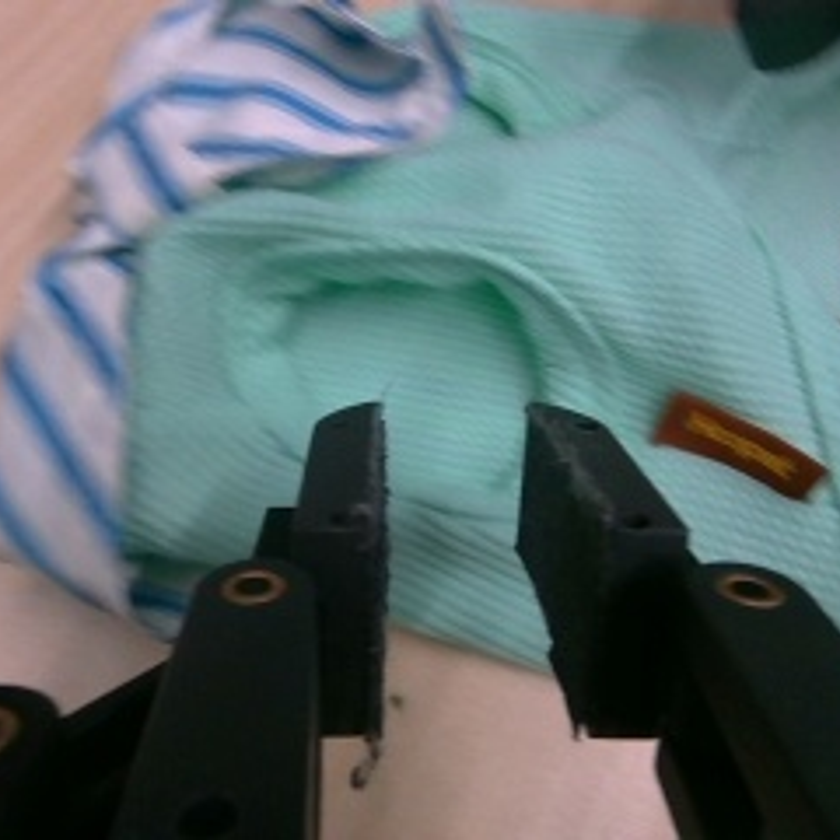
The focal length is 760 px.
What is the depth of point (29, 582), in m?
0.137
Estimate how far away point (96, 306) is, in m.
0.117
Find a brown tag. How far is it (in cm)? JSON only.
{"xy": [705, 428], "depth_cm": 14.2}
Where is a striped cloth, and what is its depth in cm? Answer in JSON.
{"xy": [267, 92], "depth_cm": 13.6}
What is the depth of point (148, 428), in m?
0.111
